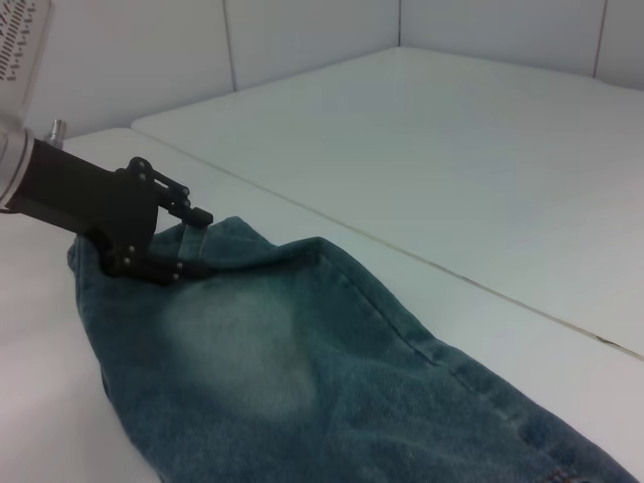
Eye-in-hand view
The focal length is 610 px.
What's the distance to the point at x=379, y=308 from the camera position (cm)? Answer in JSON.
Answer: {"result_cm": 41.8}
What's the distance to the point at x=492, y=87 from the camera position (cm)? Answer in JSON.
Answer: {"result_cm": 91.6}
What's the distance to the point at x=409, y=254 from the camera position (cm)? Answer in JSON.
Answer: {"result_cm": 51.2}
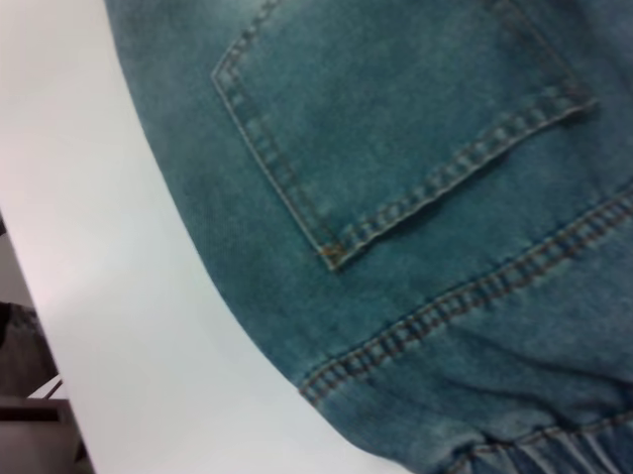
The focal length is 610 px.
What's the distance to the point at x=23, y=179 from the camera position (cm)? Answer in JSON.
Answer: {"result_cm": 31.0}
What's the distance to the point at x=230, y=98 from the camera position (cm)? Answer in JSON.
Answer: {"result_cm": 27.7}
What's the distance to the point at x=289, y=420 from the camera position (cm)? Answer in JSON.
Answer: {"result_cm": 23.5}
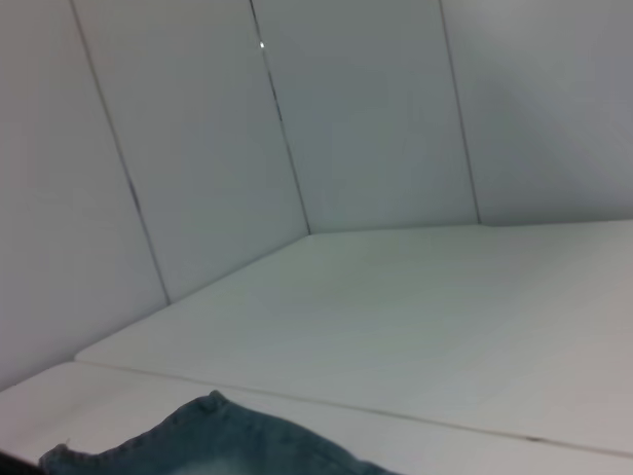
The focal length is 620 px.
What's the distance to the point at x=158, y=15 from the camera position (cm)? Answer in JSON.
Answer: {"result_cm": 101.0}
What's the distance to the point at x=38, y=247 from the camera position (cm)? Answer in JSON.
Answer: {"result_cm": 86.2}
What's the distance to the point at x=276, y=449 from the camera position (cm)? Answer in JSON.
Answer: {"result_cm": 49.7}
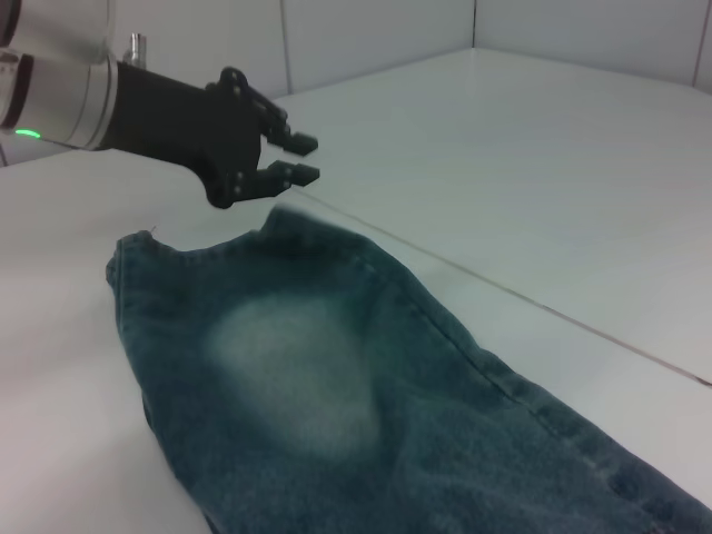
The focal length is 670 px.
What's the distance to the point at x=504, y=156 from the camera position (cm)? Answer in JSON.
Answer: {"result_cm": 72.4}
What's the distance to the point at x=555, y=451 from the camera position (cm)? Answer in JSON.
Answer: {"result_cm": 33.9}
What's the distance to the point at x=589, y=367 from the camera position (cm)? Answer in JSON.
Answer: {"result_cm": 41.2}
